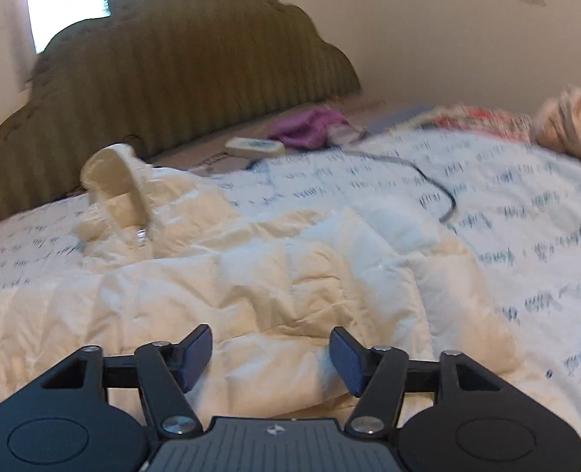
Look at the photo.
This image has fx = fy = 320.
Question: is point (36, 198) more distant from the lens than point (413, 97)
Answer: Nope.

Question: Give me the range from the camera to point (434, 221). Say it as you would aloud.
Answer: Twenty-three centimetres.

Question: Checking: how far is point (482, 339) from my camera right now? Say it as you would aloud.
Answer: Fifteen centimetres.

Question: What's the z-distance of point (69, 169) from the camera? Say it as you would aloud.
Answer: Eighty-two centimetres.

Question: What's the depth to point (208, 289)? Say it as you would aloud.
Answer: Twenty centimetres.

